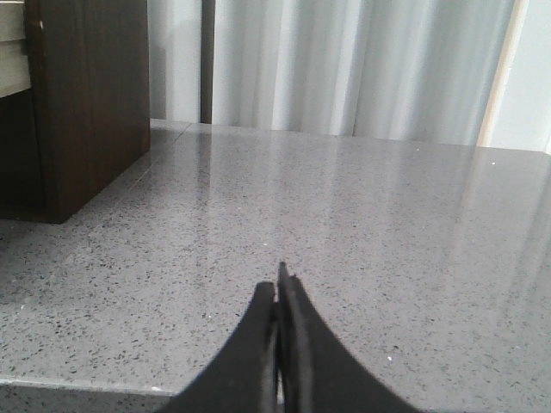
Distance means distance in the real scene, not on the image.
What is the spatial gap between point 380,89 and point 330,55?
111 millimetres

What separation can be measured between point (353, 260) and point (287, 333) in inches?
10.86

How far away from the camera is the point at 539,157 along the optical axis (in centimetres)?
75.9

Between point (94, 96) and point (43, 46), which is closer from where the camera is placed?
point (43, 46)

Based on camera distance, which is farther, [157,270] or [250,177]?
[250,177]

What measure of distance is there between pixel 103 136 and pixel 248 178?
17.2 centimetres

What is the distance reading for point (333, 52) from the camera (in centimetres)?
74.0

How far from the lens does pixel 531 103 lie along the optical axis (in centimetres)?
75.3

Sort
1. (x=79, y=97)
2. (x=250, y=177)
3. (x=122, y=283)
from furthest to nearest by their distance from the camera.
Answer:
(x=250, y=177)
(x=79, y=97)
(x=122, y=283)

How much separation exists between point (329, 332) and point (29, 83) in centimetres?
32.4

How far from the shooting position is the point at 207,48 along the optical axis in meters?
0.748

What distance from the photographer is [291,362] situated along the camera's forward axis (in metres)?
0.081

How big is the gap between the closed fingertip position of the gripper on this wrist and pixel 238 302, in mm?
176

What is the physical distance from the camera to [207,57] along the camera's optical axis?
2.470ft

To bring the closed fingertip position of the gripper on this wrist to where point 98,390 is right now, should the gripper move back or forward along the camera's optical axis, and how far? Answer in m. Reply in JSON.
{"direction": "forward", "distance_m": 0.095}

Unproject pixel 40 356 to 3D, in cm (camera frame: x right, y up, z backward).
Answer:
(-12.3, -8.5, -22.7)

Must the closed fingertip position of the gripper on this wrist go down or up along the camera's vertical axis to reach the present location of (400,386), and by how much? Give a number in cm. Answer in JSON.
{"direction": "down", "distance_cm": 7.0}

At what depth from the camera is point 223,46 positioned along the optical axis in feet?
2.406

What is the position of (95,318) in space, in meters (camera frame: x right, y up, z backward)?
(-0.108, -0.074, -0.259)

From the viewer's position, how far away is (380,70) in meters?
0.758

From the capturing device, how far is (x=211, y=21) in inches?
28.90

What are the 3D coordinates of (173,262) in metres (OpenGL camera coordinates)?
(-0.076, -0.051, -0.325)

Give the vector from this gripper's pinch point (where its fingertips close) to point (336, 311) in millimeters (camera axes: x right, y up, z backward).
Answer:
(40, -45, -170)

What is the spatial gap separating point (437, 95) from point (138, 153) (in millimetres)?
539

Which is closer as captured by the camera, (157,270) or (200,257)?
(157,270)

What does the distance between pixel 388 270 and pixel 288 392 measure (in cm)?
27.7

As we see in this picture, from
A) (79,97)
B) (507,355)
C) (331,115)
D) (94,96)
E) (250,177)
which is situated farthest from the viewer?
(331,115)
